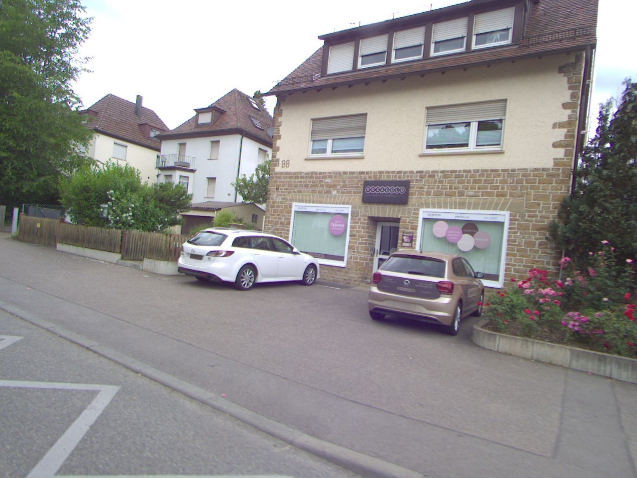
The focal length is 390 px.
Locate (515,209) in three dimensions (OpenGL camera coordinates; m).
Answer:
(5.44, 0.78, -10.75)

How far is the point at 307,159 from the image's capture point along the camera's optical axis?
14.7 metres

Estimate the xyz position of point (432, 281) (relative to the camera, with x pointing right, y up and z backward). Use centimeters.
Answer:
(201, -72, -688)

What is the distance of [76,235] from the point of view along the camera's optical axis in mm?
13639

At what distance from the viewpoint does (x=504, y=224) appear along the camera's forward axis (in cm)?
1106

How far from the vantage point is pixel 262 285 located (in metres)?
11.3

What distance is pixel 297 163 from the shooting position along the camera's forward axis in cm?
1506

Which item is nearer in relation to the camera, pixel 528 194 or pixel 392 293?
pixel 392 293

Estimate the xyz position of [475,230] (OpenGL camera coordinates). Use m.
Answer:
(4.56, 0.23, -11.30)

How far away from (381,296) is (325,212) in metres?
7.48

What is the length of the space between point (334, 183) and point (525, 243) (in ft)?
21.3

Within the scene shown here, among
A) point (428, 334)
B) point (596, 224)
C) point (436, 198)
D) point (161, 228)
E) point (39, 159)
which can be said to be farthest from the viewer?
point (39, 159)

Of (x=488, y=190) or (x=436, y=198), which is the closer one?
(x=488, y=190)

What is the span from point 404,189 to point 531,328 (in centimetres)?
683

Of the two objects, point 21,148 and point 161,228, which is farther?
point 21,148

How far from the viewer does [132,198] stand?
12876 millimetres

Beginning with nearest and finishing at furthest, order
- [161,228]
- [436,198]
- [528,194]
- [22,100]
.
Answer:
[528,194] < [436,198] < [161,228] < [22,100]

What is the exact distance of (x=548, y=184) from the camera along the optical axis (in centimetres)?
1036

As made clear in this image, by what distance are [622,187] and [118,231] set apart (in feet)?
44.7

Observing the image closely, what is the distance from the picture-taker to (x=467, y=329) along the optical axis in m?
7.78

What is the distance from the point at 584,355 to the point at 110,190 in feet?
43.5

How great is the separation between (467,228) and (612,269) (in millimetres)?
3654

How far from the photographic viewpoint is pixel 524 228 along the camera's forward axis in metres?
10.6
